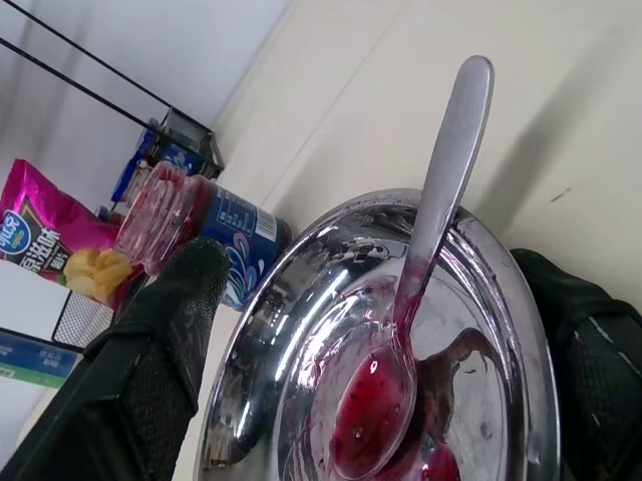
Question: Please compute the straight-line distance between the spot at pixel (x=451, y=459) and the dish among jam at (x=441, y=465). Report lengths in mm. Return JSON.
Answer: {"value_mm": 4}

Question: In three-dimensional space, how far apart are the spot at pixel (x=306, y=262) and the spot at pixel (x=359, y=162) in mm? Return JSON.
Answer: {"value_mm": 69}

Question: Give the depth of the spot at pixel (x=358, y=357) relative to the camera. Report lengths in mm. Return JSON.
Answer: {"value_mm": 143}

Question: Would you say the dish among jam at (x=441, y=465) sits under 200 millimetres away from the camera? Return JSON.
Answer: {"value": true}

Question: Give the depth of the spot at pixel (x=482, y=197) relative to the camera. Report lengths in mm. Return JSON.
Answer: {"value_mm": 134}

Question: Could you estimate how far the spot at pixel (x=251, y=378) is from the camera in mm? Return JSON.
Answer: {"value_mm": 177}

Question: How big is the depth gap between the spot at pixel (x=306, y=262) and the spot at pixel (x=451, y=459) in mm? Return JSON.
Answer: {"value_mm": 75}

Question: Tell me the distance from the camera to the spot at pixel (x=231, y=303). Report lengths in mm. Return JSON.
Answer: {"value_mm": 222}

